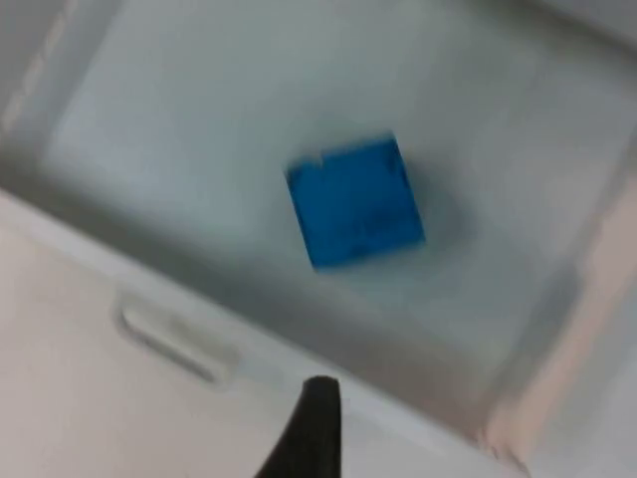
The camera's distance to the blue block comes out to 25.7 cm.
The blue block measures 4.9 cm across.
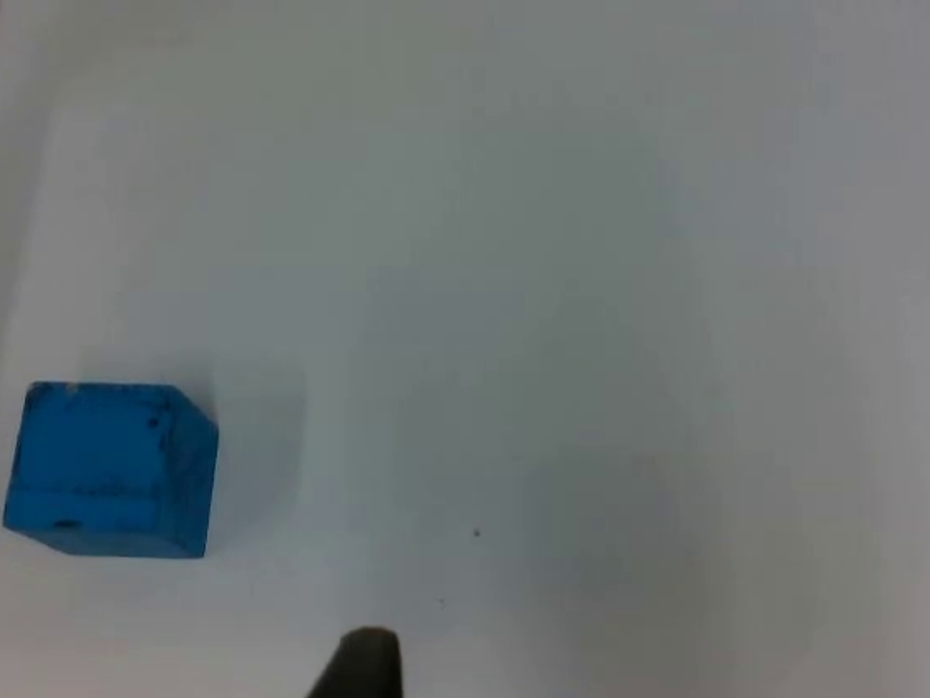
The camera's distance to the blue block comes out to 32.5 cm.
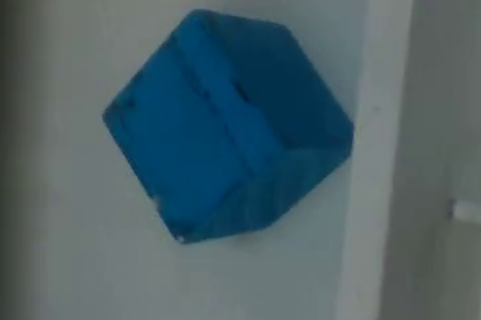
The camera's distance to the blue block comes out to 23.6 cm.
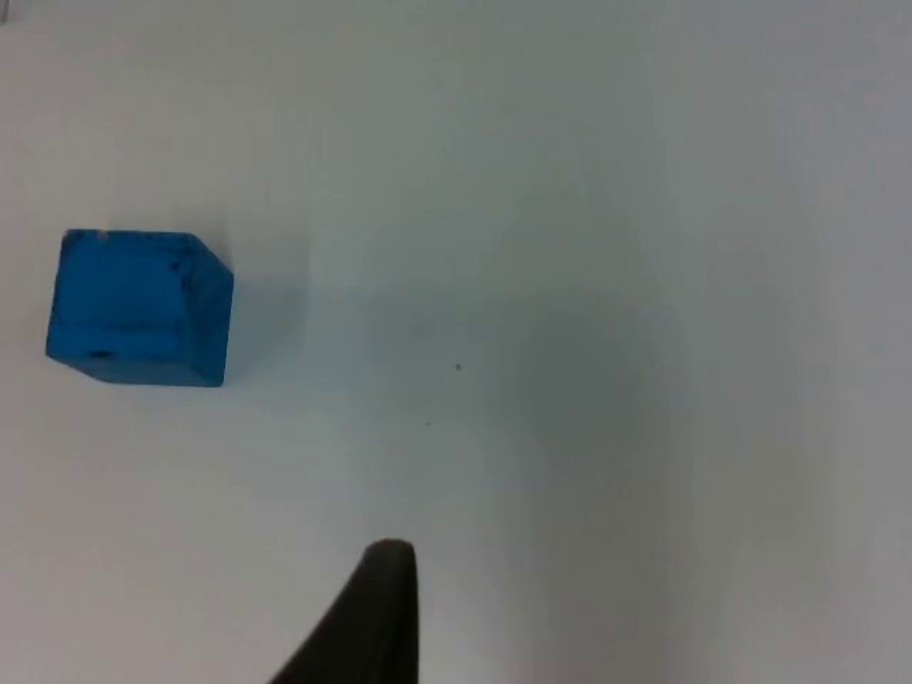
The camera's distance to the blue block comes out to 31.9 cm.
